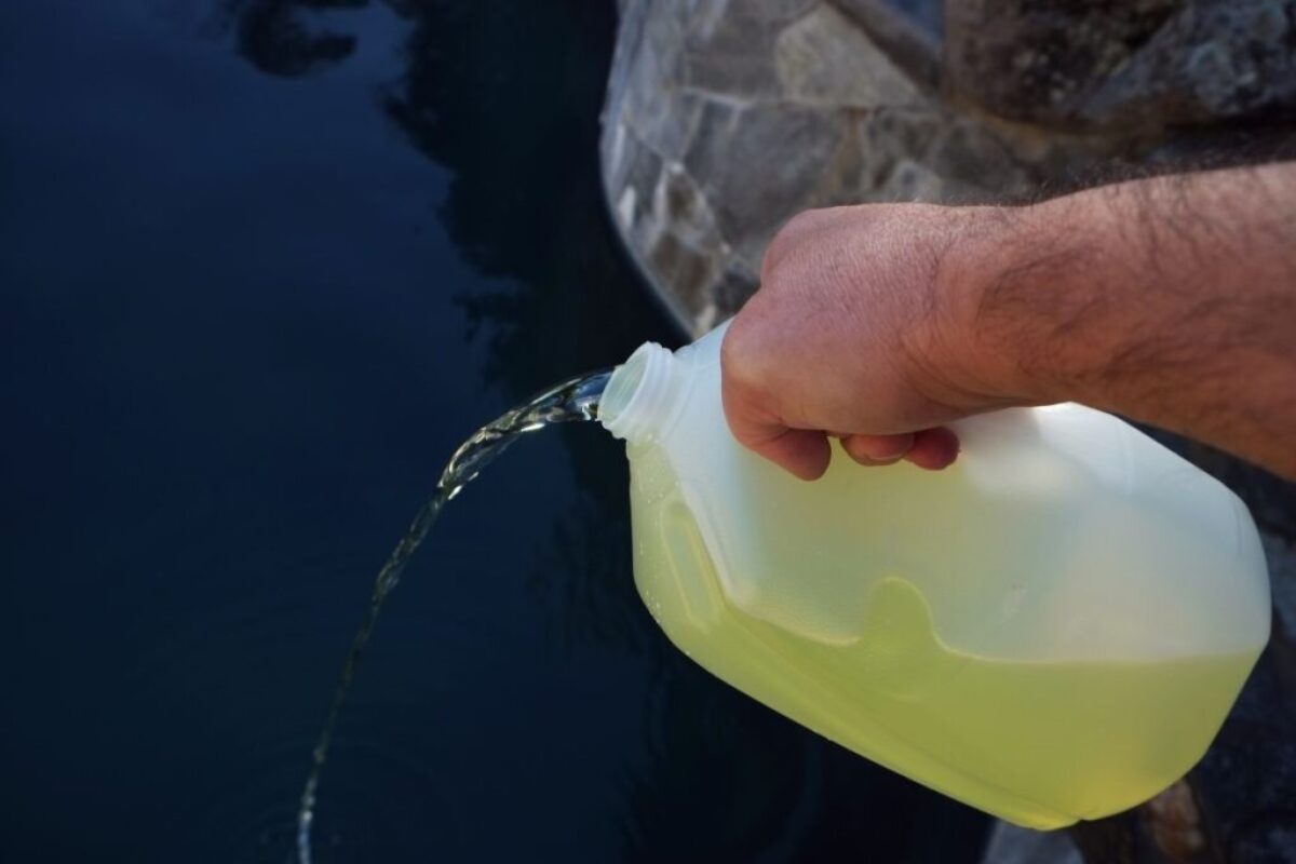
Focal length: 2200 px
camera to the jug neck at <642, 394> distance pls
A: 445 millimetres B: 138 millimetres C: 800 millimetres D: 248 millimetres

C

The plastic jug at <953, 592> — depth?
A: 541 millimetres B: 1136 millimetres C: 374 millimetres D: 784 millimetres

D

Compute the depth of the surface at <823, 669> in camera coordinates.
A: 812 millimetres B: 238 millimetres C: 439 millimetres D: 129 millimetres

A

